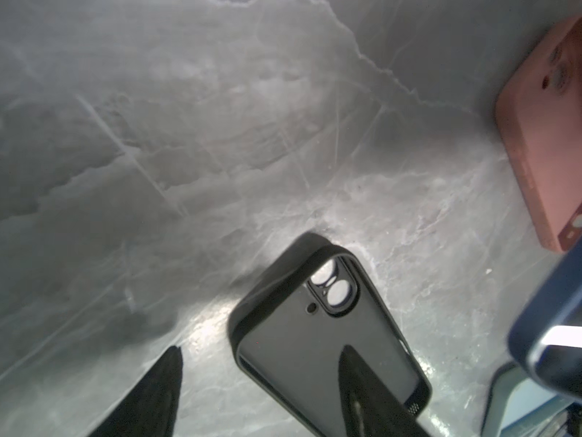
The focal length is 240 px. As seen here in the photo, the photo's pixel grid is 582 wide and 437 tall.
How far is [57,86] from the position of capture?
0.070 m

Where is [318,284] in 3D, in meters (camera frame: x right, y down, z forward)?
(0.014, 0.033, 0.132)

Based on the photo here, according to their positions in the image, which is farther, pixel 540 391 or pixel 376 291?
pixel 540 391

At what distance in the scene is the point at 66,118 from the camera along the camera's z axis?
0.073m

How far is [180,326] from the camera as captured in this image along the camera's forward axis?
0.338 ft

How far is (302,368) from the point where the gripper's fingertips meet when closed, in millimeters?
56

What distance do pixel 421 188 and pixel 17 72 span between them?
18.2cm

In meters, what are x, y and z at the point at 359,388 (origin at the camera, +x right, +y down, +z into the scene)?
(0.020, 0.048, 0.075)

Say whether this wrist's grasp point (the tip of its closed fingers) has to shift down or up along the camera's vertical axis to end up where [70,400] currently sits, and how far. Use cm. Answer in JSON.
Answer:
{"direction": "down", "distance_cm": 1.7}

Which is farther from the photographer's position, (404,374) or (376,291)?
(404,374)

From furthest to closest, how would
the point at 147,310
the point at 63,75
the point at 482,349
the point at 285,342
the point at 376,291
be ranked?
1. the point at 482,349
2. the point at 376,291
3. the point at 285,342
4. the point at 147,310
5. the point at 63,75

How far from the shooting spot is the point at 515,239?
8.15 inches

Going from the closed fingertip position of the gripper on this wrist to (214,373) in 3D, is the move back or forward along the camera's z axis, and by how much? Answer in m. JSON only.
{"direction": "forward", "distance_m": 0.022}

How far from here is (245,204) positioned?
0.348ft

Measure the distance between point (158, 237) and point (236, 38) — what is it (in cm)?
7.8

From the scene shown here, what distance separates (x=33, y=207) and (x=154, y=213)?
3.8cm

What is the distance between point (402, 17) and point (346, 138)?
0.194 ft

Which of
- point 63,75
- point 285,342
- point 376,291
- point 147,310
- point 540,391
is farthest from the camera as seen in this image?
point 540,391

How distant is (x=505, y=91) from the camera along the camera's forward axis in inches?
6.43

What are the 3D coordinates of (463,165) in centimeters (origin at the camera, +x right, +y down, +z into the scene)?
(10.5, -3.0, 16.4)

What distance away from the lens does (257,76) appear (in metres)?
0.098

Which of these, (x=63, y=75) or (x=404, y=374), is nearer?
(x=63, y=75)

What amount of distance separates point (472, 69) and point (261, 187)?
13.9cm

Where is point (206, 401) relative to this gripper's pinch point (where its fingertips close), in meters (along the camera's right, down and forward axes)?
(-0.030, 0.033, 0.023)

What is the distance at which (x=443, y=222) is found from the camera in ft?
0.546

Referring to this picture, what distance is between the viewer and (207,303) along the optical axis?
4.18 inches
